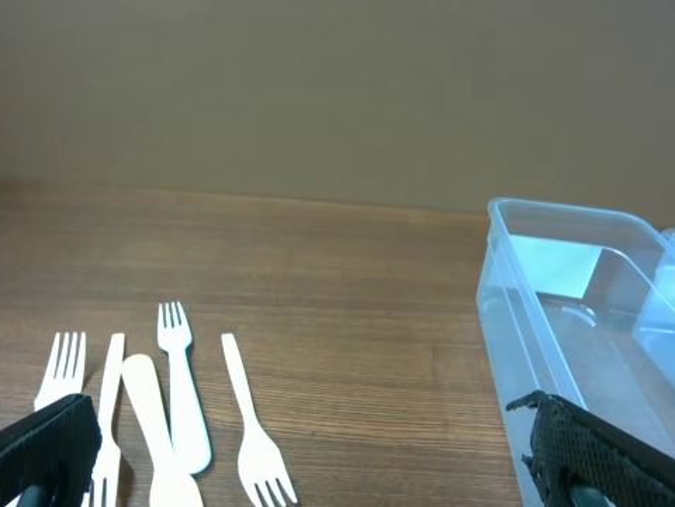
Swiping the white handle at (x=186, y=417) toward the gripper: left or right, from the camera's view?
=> Right.
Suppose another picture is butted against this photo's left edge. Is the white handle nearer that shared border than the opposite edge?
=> Yes.
